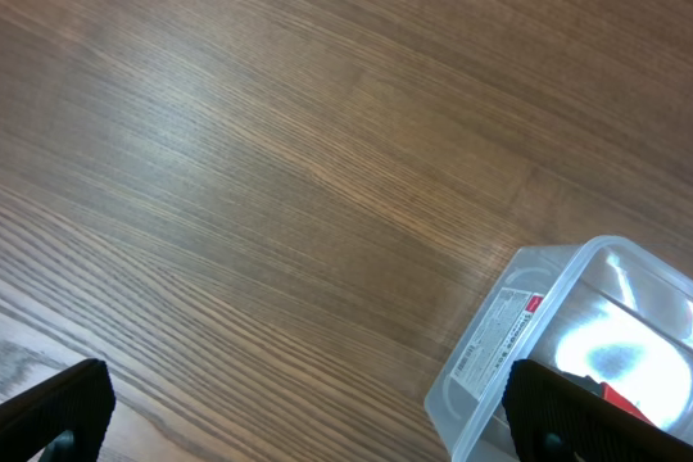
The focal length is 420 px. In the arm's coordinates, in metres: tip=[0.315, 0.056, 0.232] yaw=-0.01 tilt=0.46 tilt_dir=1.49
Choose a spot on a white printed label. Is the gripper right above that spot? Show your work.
White printed label: pixel (515, 303)
Where the gripper would land: (300, 274)
Error right in the image: about 0.152 m
Error up in the image: about -0.013 m
Image right, in the arm's axes = (cos(yaw), sin(yaw)) = (cos(-0.01), sin(-0.01)) = (1.000, -0.010)
Image up, in the arm's axes = (-sin(yaw), cos(yaw)) = (0.010, 1.000)
Move = error right * image right + error up * image up = 0.152 * (1.000, -0.010) + (-0.013) * (0.010, 1.000) = (0.152, -0.015) m
Target = tip + move = (0.315, 0.056) + (0.152, -0.015) = (0.467, 0.041) m
Distance to move = sqrt(0.152^2 + (-0.015)^2) = 0.153 m
Lined up (within 0.02 m)? 0.153 >= 0.02, so no
